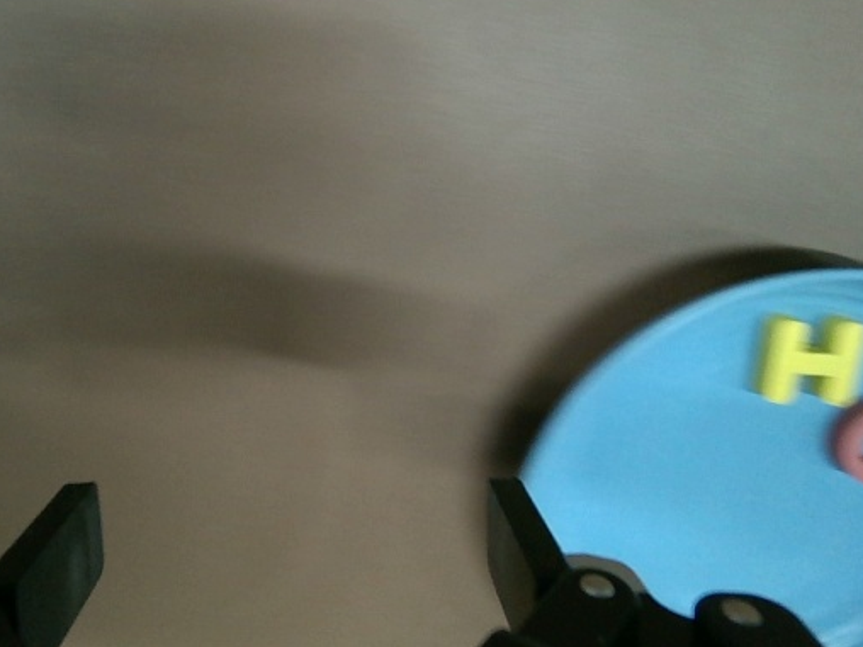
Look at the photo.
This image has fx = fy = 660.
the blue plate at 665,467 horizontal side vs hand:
right
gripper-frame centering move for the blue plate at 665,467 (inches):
5.3 to the right; 1.3 down
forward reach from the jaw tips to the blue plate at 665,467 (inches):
3.0
